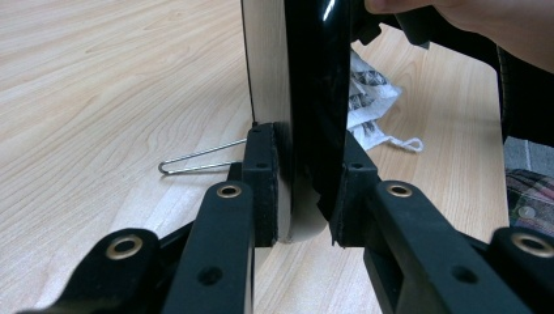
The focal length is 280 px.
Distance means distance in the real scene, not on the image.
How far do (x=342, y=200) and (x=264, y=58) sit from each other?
59 millimetres

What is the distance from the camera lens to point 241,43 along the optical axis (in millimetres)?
351

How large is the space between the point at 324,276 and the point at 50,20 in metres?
0.385

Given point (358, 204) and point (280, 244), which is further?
point (280, 244)

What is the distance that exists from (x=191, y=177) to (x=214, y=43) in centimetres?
20.1

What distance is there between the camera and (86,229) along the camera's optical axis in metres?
0.170

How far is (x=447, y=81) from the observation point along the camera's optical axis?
37.8 centimetres

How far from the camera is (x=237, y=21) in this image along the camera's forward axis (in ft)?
1.275

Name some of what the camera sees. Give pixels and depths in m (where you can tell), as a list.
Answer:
- thin bent wire [196,158]
- tray [314,98]: 0.069 m

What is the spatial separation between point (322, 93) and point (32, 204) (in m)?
0.199

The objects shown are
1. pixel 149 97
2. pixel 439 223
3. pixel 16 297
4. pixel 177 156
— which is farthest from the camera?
pixel 149 97

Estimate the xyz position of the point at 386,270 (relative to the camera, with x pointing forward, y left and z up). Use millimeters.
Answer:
(73, -28, -29)

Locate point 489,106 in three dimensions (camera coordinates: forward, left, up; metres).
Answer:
(0.354, -0.267, 0.064)

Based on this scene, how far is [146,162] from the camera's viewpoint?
0.209 meters

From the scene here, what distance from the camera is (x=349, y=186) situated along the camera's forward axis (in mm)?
81

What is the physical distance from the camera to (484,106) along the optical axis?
351 mm

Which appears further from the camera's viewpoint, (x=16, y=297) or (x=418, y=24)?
(x=418, y=24)

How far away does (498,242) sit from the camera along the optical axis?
0.061 meters
